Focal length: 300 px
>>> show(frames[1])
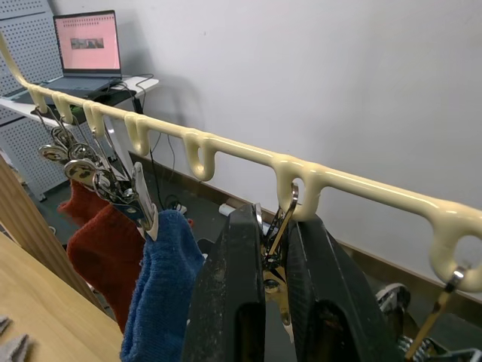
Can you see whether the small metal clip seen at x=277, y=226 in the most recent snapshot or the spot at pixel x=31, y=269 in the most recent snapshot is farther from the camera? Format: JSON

{"estimate": "spot at pixel x=31, y=269 in the most recent snapshot"}

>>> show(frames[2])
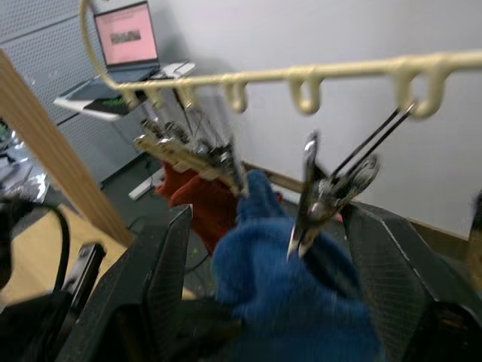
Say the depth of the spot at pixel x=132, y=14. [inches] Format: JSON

{"estimate_in": 43.7}

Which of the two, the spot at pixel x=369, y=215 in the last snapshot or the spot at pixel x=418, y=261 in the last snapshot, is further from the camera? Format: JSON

{"estimate": "spot at pixel x=369, y=215 in the last snapshot"}

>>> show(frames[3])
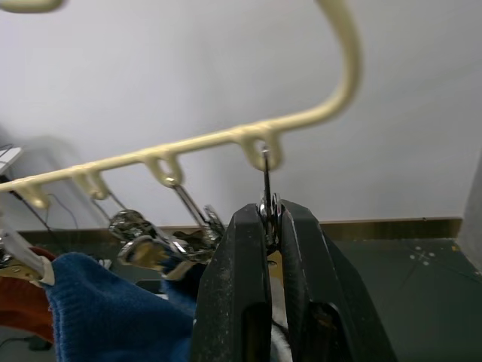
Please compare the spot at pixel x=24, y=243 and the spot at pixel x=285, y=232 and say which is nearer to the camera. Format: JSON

{"estimate": "spot at pixel x=285, y=232"}

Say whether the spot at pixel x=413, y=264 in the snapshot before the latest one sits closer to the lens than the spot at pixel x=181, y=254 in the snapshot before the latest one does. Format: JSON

{"estimate": true}

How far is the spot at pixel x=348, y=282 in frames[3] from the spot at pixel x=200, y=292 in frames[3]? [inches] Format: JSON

{"estimate_in": 1.3}

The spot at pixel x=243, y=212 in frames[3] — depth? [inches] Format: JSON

{"estimate_in": 3.5}

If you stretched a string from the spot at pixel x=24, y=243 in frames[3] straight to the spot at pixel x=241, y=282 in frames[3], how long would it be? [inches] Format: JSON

{"estimate_in": 5.7}

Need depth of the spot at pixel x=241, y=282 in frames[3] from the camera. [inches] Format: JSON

{"estimate_in": 2.5}

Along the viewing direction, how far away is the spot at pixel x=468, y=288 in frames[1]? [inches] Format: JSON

{"estimate_in": 2.6}

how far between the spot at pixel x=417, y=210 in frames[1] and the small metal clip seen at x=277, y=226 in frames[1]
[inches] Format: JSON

{"estimate_in": 1.5}

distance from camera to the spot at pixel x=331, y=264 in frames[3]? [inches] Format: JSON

{"estimate_in": 2.7}

